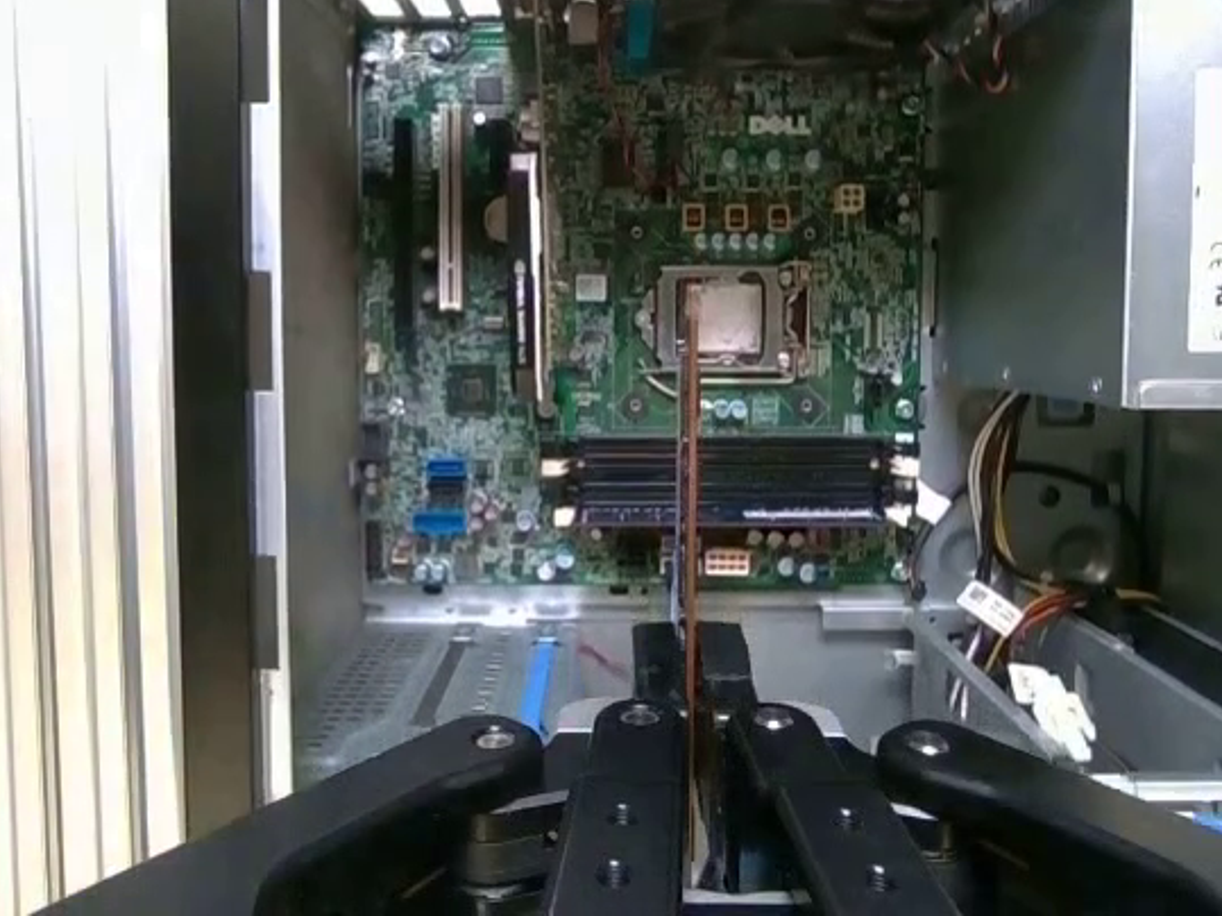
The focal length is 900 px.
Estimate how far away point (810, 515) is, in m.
0.376
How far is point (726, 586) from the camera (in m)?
0.398
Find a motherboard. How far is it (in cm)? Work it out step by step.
Position in the image: (756, 189)
Edge pixels: (360, 304), (918, 311)
Size in the image = sqrt((918 - 360)**2 + (311 - 304)**2) = 558 px
Actual size ~ 24.4 cm
Distance = focal length * actual size / size in the image = 900 * 24.4 / 558 = 39.4 cm
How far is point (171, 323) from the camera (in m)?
0.236
